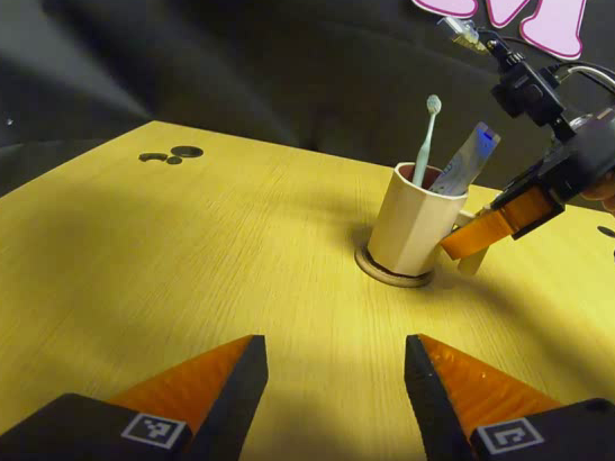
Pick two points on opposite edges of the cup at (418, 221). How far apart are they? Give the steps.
Real size ≈ 7.1 cm
Edges: (380, 209), (448, 232)
Size in pixels = √((448 - 380)² + (232 - 209)²) = 72 px
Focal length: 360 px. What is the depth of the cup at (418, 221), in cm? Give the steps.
Depth = focal length · real size / size in pixels = 360 · 7.1 / 72 = 35.5 cm
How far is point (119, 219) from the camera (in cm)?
33.8
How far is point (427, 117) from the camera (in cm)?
64.0
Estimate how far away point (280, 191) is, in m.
0.502
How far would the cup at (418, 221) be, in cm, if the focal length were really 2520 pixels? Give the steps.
Depth = focal length · real size / size in pixels = 2520 · 7.1 / 72 = 248.5 cm
